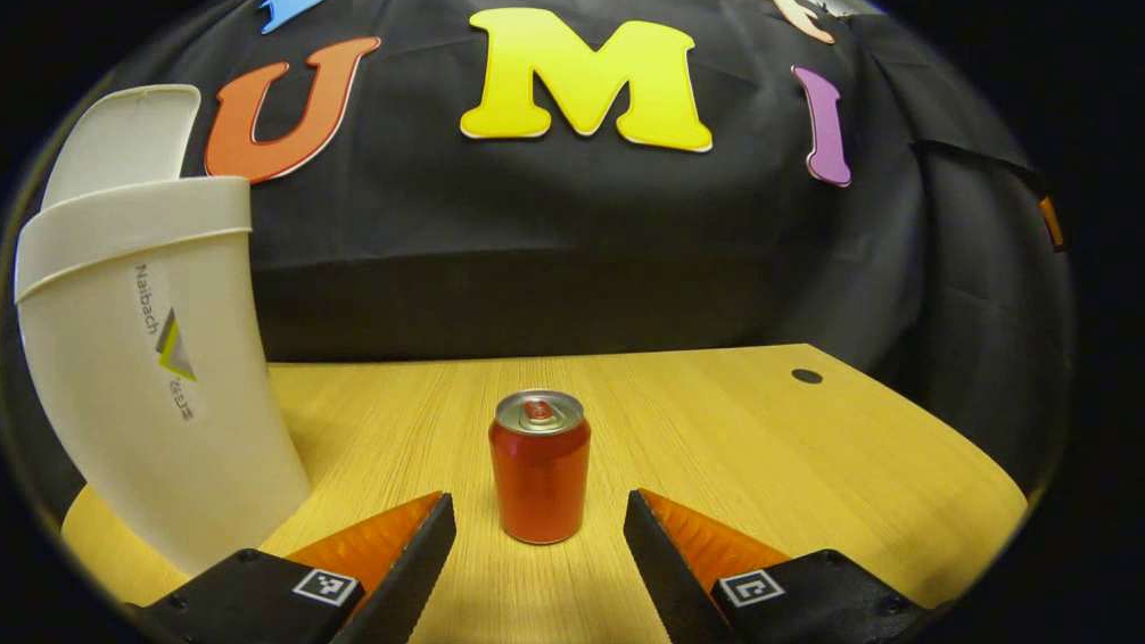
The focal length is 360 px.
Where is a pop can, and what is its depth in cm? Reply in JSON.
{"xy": [538, 467], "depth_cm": 19.3}
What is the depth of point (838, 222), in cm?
48.7
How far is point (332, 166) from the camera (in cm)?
36.3
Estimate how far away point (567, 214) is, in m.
0.437
